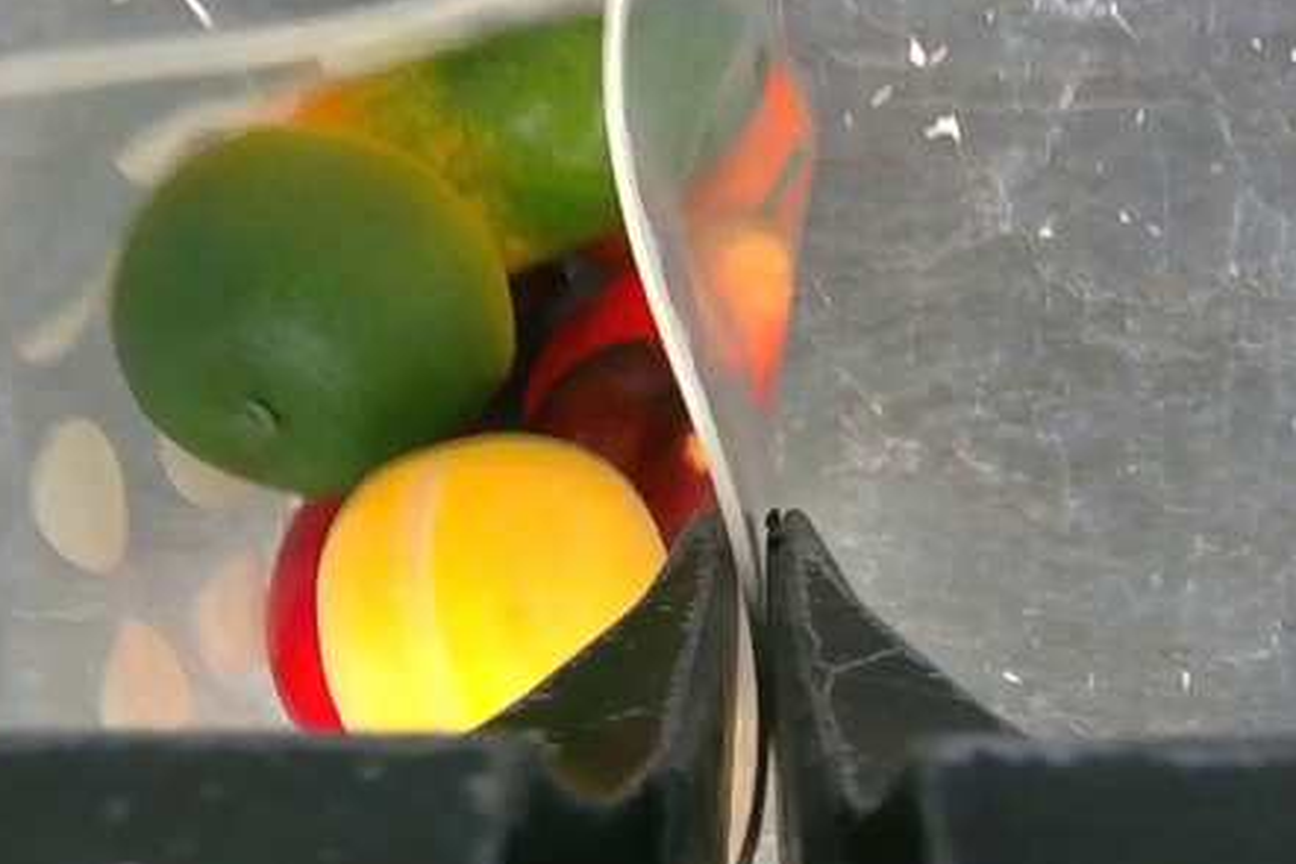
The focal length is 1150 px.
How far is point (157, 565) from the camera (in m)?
0.352
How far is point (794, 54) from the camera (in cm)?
35.7
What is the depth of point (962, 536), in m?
0.371
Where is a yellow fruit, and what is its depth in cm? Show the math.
Position in the image: (486, 553)
Opposite edges: (326, 675), (612, 467)
Size in the image = sqrt((612 - 326)^2 + (675 - 467)^2) = 354 px
True size ≈ 5.7 cm
Distance from the camera = focal length * true size / size in the image = 1150 * 5.7 / 354 = 18.5 cm
